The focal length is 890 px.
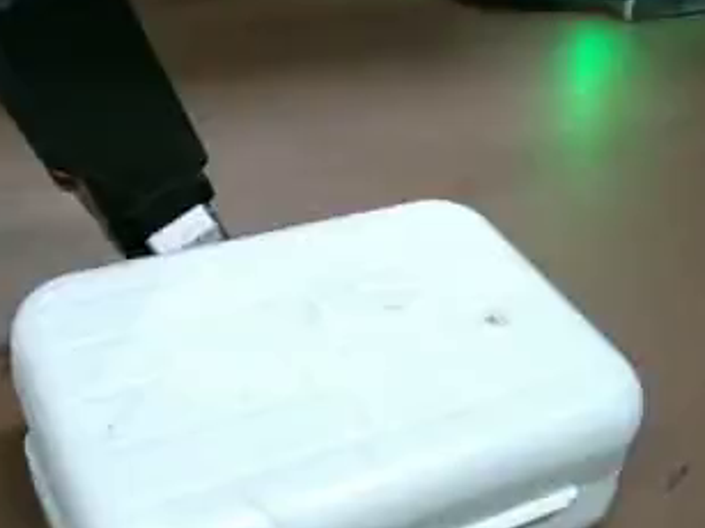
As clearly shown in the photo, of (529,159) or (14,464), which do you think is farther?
(529,159)

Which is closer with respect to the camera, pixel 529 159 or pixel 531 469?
pixel 531 469

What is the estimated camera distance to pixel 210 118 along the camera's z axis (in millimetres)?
432

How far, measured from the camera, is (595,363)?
0.163 meters

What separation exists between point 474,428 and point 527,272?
4.4cm

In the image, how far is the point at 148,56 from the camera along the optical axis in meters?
0.187

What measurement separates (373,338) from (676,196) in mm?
231

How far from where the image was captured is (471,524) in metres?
0.153

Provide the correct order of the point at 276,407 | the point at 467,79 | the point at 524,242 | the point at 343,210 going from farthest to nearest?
the point at 467,79 > the point at 343,210 > the point at 524,242 > the point at 276,407

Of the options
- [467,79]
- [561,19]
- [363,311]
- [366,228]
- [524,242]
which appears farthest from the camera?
[561,19]

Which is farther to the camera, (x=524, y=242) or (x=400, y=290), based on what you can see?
(x=524, y=242)

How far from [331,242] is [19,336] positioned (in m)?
0.064

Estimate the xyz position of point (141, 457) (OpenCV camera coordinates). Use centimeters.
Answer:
(-3.3, 3.0, 13.5)

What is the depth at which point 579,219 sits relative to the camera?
333 millimetres

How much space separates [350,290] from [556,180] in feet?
0.712

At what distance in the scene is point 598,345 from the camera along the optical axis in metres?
0.168

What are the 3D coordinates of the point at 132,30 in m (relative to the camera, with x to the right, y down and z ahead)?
(-0.045, -0.048, 0.183)

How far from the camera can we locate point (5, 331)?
0.249 metres

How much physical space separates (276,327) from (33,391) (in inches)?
1.74

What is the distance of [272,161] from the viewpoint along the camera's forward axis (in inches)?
15.00

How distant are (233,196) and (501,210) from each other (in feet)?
0.333

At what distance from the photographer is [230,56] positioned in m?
0.543

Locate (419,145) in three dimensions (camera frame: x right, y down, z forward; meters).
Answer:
(0.028, -0.052, 0.402)
